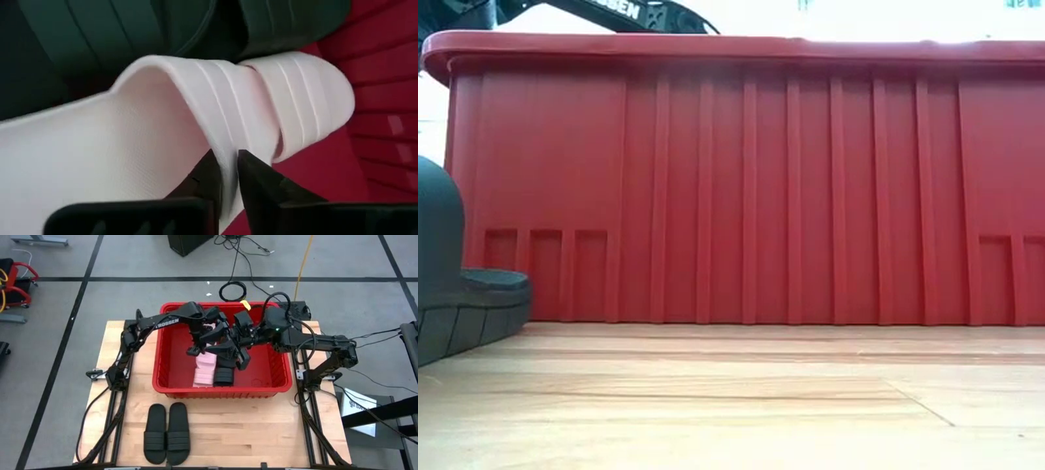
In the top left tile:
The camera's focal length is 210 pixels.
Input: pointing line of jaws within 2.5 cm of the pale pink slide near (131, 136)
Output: No.
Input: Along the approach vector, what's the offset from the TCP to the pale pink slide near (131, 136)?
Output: About 19 mm.
